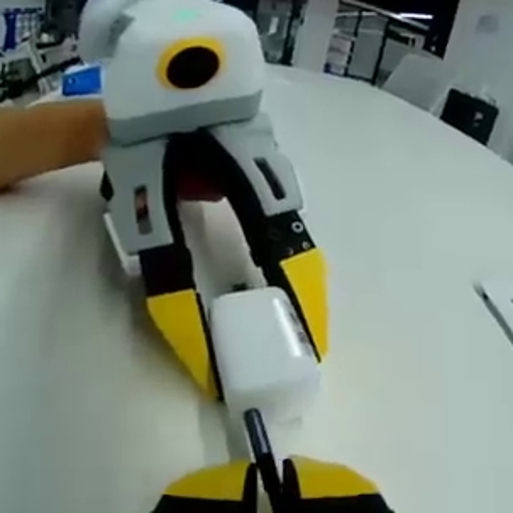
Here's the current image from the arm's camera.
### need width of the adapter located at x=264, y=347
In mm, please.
36 mm.

